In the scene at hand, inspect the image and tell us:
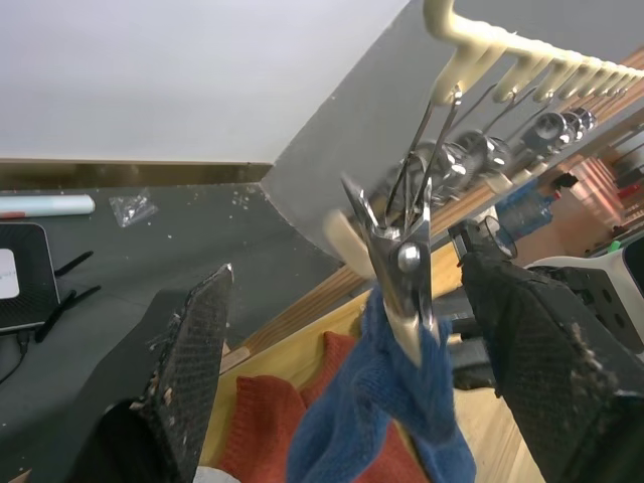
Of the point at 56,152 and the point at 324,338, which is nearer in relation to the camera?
the point at 324,338

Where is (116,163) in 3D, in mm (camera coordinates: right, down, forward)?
(-485, -168, 943)

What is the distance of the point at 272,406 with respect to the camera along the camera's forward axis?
0.27m

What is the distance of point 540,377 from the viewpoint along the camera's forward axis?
0.231ft

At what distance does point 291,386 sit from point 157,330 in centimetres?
23.6

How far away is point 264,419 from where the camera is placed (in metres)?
0.26

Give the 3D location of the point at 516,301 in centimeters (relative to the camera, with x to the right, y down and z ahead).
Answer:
(4.0, 1.4, 7.9)

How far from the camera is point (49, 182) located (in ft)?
2.96

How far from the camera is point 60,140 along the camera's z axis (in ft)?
2.70

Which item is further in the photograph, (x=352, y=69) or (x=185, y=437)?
(x=352, y=69)

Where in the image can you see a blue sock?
[382,413]

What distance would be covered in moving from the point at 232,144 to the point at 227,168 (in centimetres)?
8.7

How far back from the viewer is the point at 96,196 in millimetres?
948

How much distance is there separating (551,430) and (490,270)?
3.5 cm

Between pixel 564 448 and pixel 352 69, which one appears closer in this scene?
pixel 564 448

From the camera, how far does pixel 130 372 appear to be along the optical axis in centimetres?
6.1

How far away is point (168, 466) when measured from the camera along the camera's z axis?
0.209ft

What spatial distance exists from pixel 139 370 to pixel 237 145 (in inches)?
44.30
